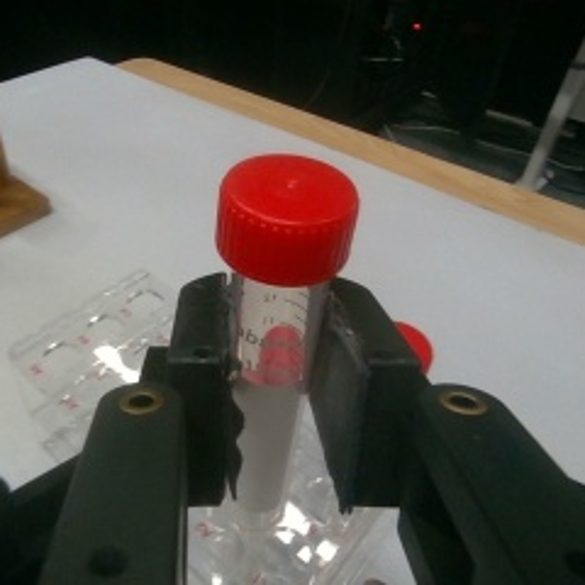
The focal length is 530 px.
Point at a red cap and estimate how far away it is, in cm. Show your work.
Position in the image: (288, 201)
Endpoints: (219, 210), (352, 229)
Size in the image = sqrt((352 - 219)**2 + (229 - 210)**2) = 134 px
Physical size ~ 1.8 cm
Depth = focal length * physical size / size in the image = 530 * 1.8 / 134 = 7.1 cm
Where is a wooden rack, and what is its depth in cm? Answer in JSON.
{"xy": [15, 203], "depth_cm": 41.8}
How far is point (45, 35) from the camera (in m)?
1.328
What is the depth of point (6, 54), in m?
1.269
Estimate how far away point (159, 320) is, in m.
0.243
